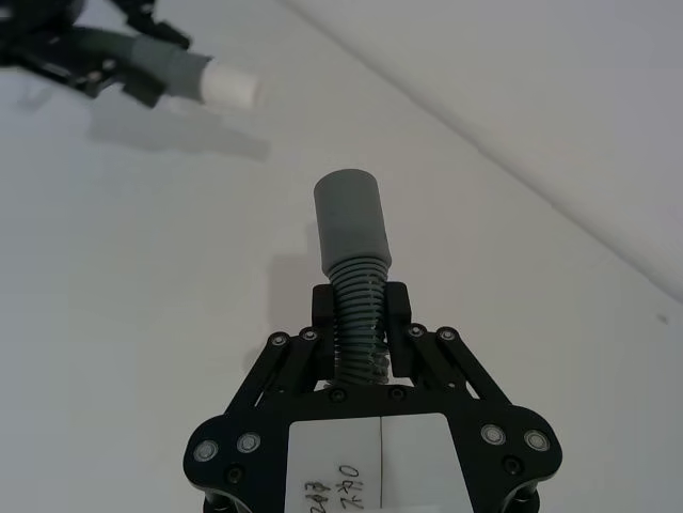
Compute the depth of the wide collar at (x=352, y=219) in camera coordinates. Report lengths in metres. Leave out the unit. 0.168
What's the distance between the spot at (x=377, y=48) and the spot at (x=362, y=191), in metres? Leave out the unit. 0.273
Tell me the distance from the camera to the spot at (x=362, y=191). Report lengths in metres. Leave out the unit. 0.172
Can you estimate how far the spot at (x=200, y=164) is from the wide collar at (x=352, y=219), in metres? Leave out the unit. 0.176
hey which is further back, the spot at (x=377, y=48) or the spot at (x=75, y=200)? spot at (x=377, y=48)
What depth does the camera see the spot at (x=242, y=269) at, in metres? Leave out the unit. 0.260
